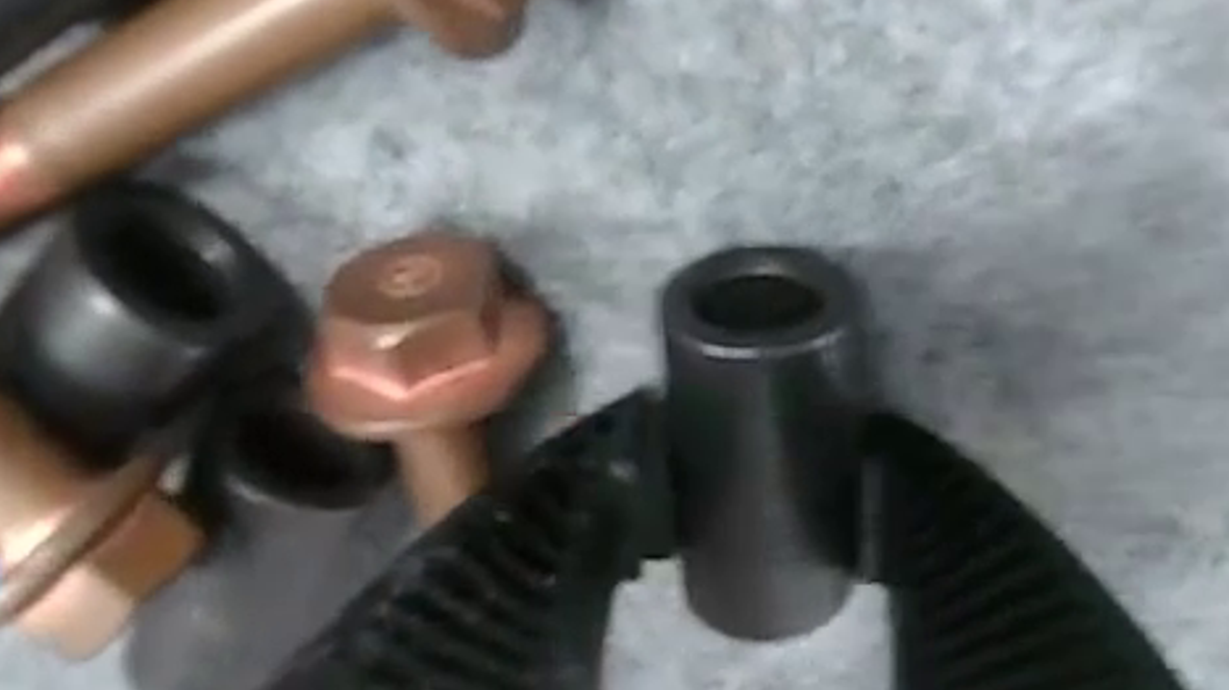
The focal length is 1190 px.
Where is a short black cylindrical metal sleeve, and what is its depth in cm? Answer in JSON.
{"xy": [764, 383], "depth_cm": 10.4}
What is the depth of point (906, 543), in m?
0.108
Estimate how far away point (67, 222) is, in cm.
10.7
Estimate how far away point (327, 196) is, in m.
0.114
